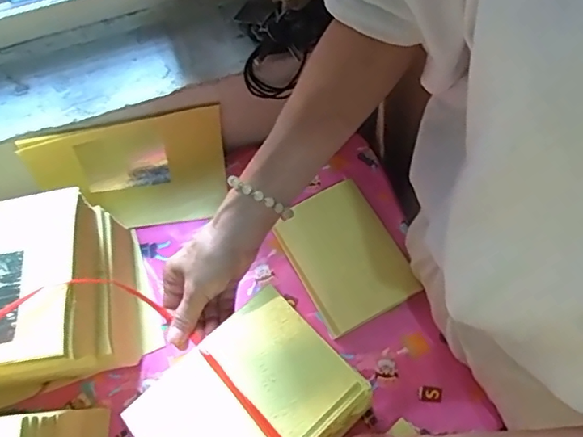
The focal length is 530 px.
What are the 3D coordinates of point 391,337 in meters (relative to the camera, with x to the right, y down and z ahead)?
(0.111, 0.132, 0.582)

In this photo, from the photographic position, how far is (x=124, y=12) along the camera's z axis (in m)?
0.591

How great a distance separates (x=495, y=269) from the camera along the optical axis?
1.033 ft

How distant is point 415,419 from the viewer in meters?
0.538

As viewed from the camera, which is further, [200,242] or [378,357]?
[378,357]

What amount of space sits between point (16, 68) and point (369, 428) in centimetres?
56.3

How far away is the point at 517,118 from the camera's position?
248mm

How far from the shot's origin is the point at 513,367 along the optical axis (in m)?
0.418

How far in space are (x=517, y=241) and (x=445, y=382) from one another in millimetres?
316

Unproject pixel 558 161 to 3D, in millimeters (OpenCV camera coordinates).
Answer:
(116, -25, 229)

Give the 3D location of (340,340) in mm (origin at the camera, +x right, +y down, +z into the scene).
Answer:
(54, 134, 579)

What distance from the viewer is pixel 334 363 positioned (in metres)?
0.430

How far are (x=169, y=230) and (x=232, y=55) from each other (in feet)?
0.736

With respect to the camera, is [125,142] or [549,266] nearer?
[549,266]

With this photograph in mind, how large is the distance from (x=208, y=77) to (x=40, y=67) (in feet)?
0.679

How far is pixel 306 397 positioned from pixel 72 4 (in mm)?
475

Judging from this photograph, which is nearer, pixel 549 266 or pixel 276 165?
pixel 549 266

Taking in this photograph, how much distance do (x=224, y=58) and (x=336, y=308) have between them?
30.7 centimetres

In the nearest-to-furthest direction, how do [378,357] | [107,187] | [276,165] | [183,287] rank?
[276,165], [183,287], [378,357], [107,187]

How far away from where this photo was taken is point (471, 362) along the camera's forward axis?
18.57 inches

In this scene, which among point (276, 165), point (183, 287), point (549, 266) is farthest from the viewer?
point (183, 287)

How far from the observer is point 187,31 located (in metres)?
0.616

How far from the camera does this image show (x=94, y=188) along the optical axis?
25.58 inches
